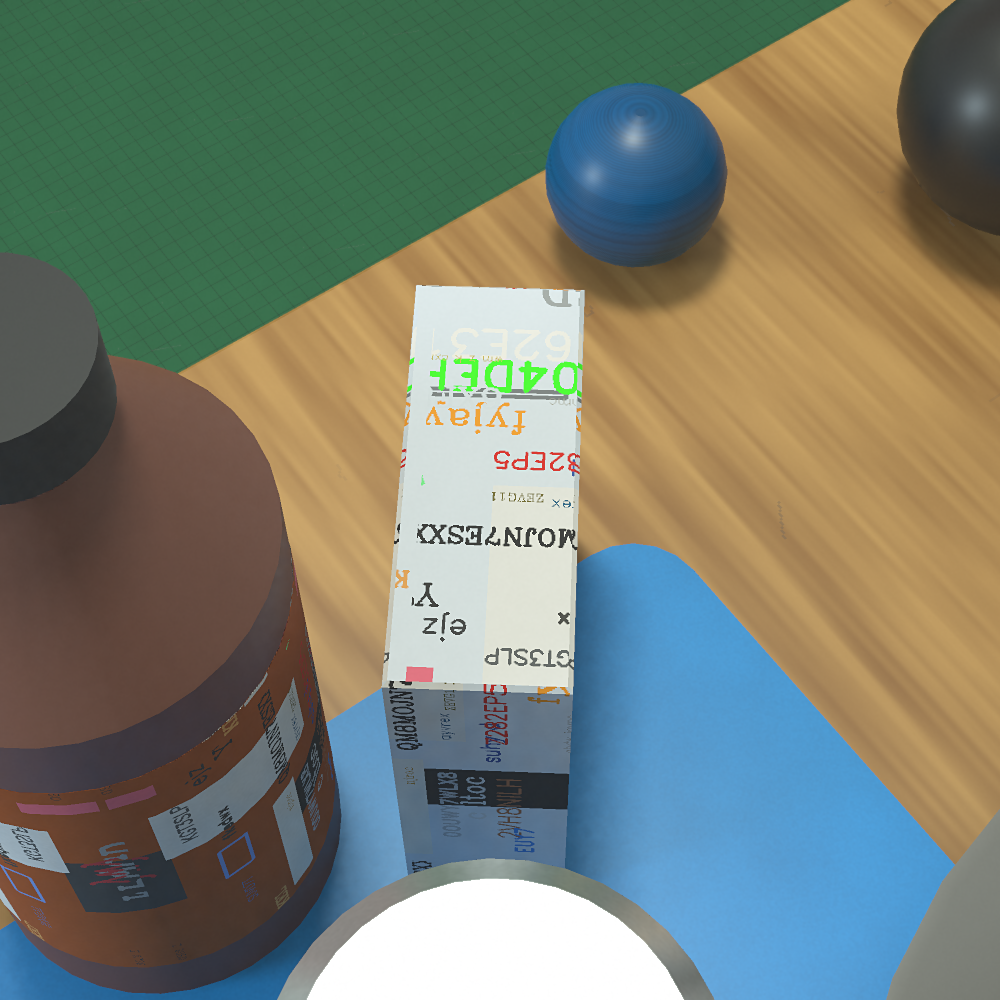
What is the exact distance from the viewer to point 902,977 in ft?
1.098

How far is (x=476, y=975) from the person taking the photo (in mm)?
217

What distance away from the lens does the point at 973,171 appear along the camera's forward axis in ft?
1.345

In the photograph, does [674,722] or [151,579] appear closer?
[151,579]

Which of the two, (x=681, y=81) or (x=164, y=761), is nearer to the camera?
(x=164, y=761)

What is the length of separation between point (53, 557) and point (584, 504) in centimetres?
17.3

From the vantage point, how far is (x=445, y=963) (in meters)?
0.218

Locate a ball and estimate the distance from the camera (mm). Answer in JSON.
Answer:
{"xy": [636, 175], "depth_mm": 408}

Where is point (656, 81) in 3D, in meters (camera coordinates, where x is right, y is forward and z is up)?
(0.129, 1.604, 0.344)

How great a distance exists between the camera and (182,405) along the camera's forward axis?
0.275 metres

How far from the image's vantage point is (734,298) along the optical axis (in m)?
0.435

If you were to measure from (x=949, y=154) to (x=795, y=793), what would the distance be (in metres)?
0.140

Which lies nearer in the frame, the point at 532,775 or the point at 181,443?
the point at 181,443

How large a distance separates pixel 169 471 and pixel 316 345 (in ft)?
0.558

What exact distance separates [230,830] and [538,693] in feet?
0.181

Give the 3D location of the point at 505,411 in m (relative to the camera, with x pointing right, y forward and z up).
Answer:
(0.001, 0.319, 0.014)

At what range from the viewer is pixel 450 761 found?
1.037ft

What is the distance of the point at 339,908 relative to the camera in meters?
0.361
